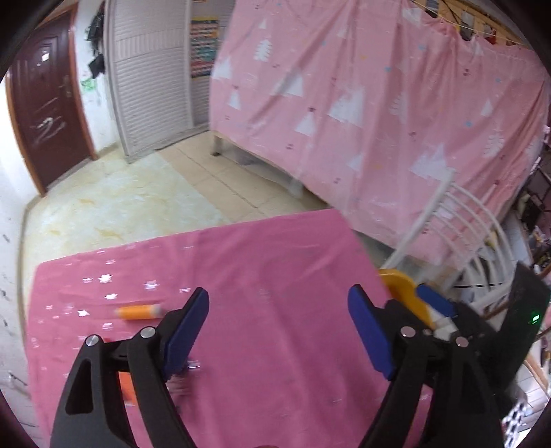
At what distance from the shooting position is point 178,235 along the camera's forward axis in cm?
28.0

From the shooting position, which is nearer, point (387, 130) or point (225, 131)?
point (387, 130)

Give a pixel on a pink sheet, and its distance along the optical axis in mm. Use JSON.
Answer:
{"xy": [379, 103], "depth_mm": 764}

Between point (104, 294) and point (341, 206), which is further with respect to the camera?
point (341, 206)

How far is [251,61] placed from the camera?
1.020 metres

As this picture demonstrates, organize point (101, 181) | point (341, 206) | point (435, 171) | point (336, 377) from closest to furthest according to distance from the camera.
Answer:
point (336, 377), point (435, 171), point (341, 206), point (101, 181)

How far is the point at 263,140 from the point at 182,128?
116.8cm

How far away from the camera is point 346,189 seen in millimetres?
1047

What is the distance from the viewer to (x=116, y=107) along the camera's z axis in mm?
1161

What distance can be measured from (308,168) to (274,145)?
0.277 m

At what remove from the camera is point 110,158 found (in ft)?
5.459

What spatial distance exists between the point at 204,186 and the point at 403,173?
1.316 meters

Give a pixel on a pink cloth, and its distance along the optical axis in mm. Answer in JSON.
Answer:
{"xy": [262, 276], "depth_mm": 259}

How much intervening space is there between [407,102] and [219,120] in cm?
132.3

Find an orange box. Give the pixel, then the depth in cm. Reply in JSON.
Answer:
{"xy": [126, 386], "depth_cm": 13.8}

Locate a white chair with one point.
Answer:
(461,234)

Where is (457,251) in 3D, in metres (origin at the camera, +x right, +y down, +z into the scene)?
(0.505, 0.048, 0.428)

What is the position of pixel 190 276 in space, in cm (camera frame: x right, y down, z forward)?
(-10.7, 5.2, 24.5)

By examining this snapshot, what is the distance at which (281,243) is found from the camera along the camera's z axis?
29.3 centimetres

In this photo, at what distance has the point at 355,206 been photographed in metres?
1.045

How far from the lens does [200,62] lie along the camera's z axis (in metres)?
1.470

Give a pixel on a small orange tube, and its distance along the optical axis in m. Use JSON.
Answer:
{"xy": [139, 312], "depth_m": 0.191}
